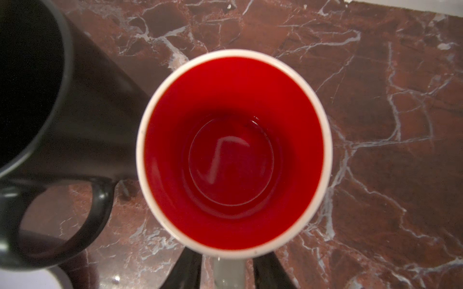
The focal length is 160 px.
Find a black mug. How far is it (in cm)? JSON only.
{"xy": [73, 104], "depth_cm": 6.2}
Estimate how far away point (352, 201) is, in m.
0.143
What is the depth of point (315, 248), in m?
0.138
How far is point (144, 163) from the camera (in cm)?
6.9
